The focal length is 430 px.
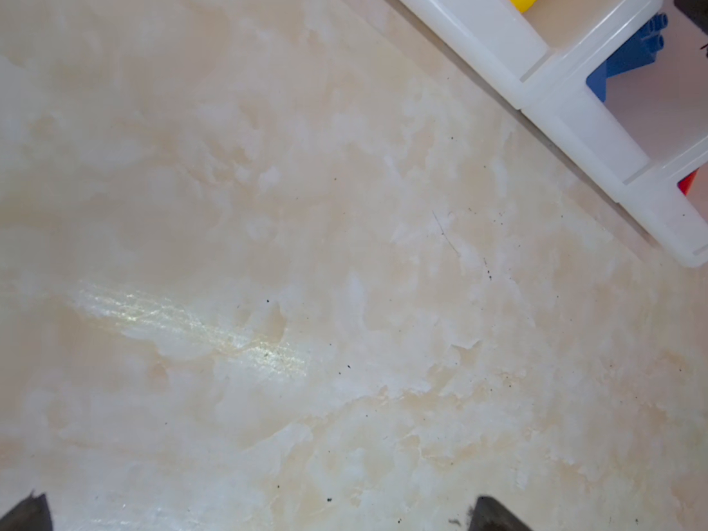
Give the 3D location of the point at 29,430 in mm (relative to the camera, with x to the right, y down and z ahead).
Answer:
(-114, 55, 131)

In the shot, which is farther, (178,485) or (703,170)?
(703,170)

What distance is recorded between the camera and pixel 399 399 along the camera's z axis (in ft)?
0.815

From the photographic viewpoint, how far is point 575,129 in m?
0.289

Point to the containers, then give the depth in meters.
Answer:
(452, 20), 0.225 meters

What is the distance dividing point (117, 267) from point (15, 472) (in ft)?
0.248

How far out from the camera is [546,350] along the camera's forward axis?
340 millimetres

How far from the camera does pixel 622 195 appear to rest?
1.114 ft

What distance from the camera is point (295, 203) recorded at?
0.673ft

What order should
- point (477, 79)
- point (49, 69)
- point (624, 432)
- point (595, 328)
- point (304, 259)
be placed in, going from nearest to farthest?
1. point (49, 69)
2. point (304, 259)
3. point (477, 79)
4. point (595, 328)
5. point (624, 432)

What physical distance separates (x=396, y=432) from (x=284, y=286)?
10.4 centimetres

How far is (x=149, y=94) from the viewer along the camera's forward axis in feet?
0.524

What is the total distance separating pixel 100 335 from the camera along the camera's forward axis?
14.7 cm

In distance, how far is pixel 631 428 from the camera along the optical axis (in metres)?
0.419

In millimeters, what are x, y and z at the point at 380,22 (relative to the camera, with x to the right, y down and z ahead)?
(12, -121, 241)

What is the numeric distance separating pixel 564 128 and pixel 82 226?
269 mm

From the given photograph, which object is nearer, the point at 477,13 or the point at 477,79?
the point at 477,13

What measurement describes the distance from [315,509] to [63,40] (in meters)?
0.220
